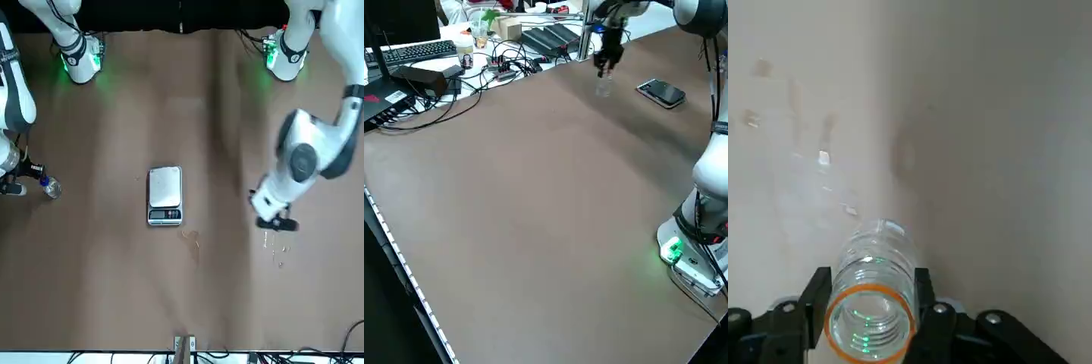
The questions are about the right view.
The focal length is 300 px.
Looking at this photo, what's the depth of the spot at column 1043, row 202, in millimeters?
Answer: About 333 mm
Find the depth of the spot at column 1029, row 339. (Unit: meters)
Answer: About 0.092 m
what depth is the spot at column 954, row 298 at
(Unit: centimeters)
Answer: About 35.5 cm
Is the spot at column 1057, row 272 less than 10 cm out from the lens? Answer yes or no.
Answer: No
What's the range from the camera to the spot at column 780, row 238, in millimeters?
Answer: About 331 mm
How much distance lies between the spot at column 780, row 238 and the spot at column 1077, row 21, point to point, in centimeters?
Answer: About 38.3 cm
